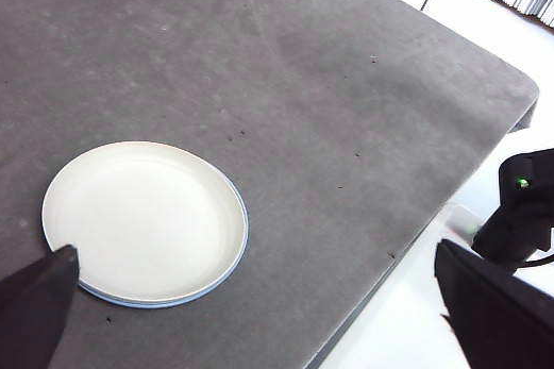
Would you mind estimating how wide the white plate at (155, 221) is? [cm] 21 cm
